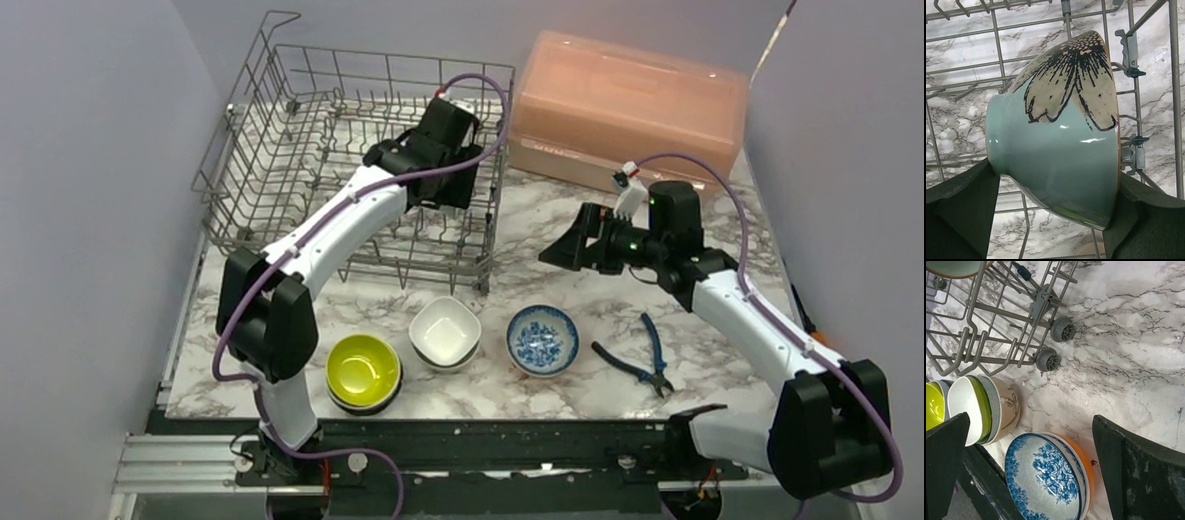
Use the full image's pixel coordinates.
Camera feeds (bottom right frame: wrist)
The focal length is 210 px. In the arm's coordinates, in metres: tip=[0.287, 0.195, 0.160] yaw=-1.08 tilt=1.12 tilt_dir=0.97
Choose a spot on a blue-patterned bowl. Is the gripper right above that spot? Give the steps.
Blue-patterned bowl: pixel (1044, 477)
Going straight down, the gripper lands at: (1117, 412)
Offset right in the image: about -0.096 m
Offset up in the image: about -0.092 m
Image right, in the arm's axes = (cos(yaw), sin(yaw)) = (cos(-1.08), sin(-1.08)) = (0.471, -0.882)
Image up, in the arm's axes = (-sin(yaw), cos(yaw)) = (0.882, 0.471)
Move = offset right * image right + offset up * image up = -0.096 * (0.471, -0.882) + (-0.092) * (0.882, 0.471) = (-0.126, 0.041) m
Goal = tip + move = (0.287, 0.195) + (-0.126, 0.041) = (0.161, 0.236) m
Distance to move = sqrt((-0.126)^2 + 0.041^2) = 0.133 m
Lined up (within 0.02 m)? 0.133 >= 0.02, so no
